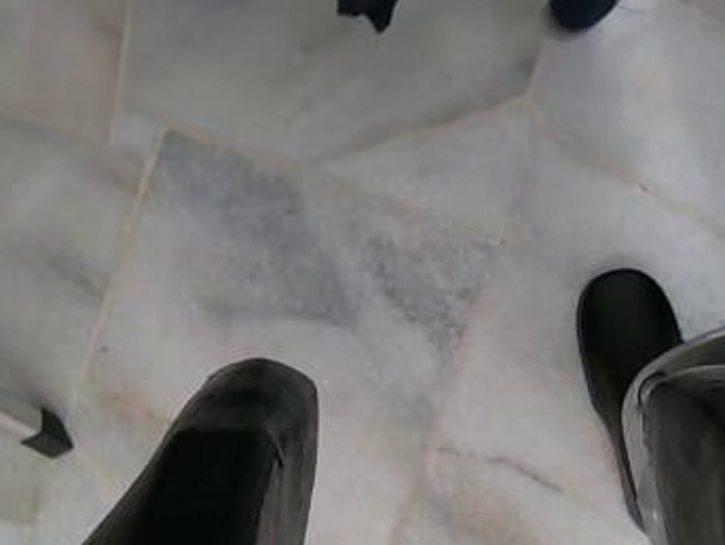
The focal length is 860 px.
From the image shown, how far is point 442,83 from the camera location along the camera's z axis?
1.956 ft

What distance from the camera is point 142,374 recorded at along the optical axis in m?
0.636

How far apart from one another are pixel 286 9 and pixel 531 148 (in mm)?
197

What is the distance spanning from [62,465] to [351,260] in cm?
26.9

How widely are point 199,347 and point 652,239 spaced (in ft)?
1.080

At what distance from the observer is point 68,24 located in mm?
647

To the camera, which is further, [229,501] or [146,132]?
[146,132]

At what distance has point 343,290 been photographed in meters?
0.610

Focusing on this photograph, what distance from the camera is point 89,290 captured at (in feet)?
2.112

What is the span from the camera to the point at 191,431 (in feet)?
0.250

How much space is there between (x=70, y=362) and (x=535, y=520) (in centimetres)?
36.0

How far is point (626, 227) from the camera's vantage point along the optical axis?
0.576 metres

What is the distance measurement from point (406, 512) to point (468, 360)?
120mm

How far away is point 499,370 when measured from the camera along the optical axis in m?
0.591

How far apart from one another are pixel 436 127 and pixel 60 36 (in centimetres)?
28.2

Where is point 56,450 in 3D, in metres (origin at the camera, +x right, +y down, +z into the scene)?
(-0.227, 0.134, 0.644)

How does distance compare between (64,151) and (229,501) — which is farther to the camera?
(64,151)

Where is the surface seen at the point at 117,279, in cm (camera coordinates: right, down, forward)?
(-17.8, 0.7, 64.0)

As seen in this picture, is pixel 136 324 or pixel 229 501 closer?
pixel 229 501

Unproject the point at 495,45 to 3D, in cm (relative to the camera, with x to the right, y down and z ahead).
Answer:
(9.2, -15.4, 59.0)

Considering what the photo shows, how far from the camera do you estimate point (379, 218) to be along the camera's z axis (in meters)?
0.605
